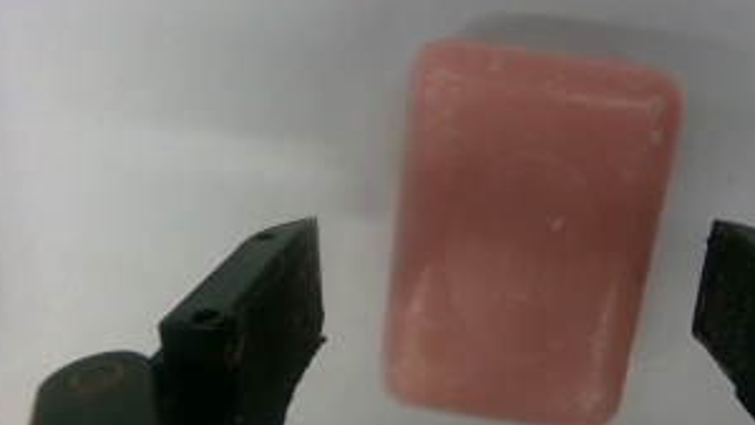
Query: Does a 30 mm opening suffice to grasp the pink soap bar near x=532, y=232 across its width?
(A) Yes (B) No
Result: B
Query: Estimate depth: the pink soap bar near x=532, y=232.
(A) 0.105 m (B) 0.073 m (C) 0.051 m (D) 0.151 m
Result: A
